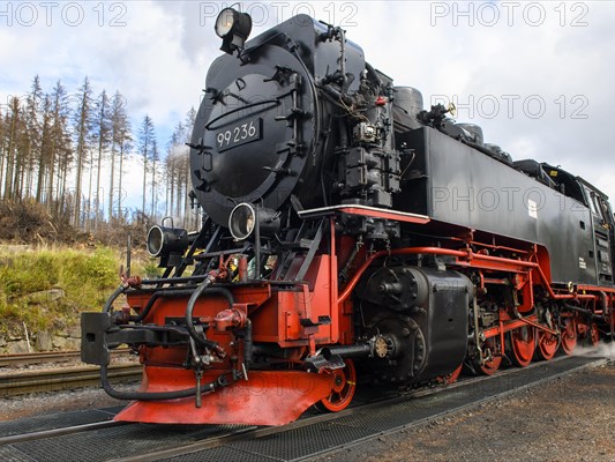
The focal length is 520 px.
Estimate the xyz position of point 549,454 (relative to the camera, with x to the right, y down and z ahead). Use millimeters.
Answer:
(1659, 1528, 3578)

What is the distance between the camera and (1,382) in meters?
6.38

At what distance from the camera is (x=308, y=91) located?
4750 millimetres

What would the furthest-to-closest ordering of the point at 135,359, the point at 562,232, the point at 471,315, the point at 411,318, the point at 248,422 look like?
the point at 135,359
the point at 562,232
the point at 471,315
the point at 411,318
the point at 248,422

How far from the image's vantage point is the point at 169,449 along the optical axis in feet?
11.7

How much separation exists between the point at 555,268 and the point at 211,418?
5848mm

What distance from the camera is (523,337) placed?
7.69m

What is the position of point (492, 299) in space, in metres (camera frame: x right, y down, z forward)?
(2.46, 0.91, 6.96)

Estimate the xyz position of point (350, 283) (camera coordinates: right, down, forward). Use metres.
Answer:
(0.38, 0.47, 4.72)

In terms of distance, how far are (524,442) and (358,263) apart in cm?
204

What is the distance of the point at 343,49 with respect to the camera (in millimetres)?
4958

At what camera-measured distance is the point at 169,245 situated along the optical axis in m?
5.49

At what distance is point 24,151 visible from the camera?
28.2 metres

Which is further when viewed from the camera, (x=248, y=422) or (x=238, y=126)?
(x=238, y=126)

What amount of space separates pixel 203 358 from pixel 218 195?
84.0 inches

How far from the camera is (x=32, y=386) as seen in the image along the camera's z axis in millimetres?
6401

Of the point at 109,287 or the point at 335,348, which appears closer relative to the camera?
the point at 335,348

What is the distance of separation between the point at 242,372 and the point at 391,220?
193 centimetres

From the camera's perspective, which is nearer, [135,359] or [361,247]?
[361,247]

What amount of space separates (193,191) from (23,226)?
1662 cm

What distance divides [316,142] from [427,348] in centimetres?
205

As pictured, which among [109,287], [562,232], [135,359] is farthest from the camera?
[109,287]

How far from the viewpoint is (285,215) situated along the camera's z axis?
4866 mm
